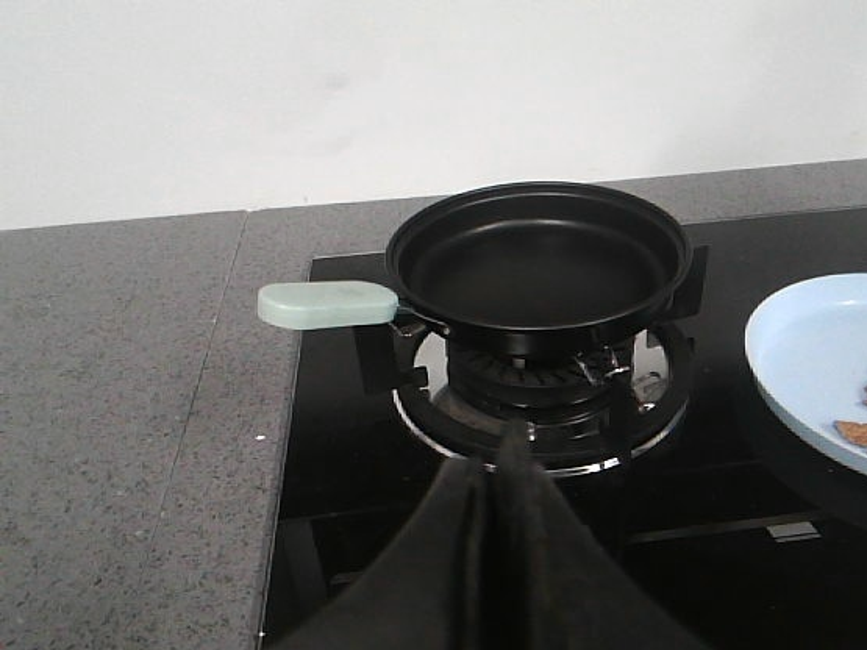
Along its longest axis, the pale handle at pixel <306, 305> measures 6.1 cm.
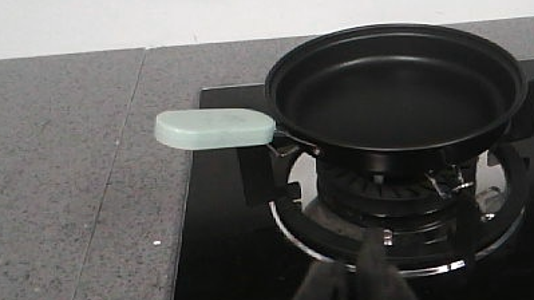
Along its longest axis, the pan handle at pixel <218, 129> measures 6.1 cm.
